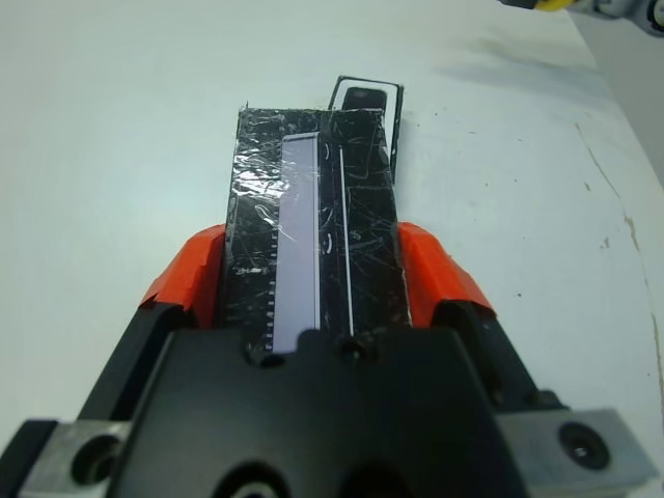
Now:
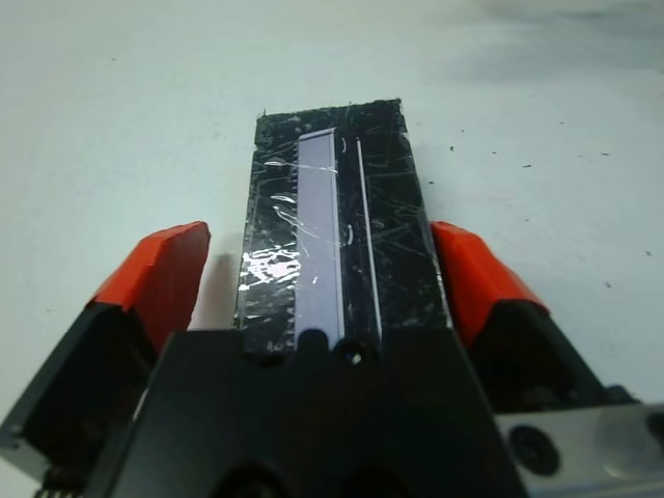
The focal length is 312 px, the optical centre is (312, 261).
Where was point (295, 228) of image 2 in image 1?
moved
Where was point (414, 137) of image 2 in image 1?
[420, 119]
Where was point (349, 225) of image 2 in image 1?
moved
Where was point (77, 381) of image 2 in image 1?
on the gripper
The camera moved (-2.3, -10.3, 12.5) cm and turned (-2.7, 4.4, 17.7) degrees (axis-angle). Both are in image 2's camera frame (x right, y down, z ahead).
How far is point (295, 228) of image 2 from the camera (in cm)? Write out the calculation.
Match in image 1: it moved, so can't triangulate
Depth ≈ 10.1 cm
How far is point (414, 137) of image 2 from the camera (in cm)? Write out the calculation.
Match in image 1: (420, 119)
Lens distortion: small
Without the rotation = (420, 119) rotated by (2.7, -4.4, -17.7) degrees = (346, 81)
Parallax in x = 346 − 414 = -68 px
Pixels from centre = 346 − 312 = 34 px
Depth = (focal length × move right − pixels from centre × move ahead) / parallax = (312 × (-2.3) − 34 × 12.5) / (-68) = (-717.6 − 425) / (-68) = -1142.6 / (-68) = 16.8 cm
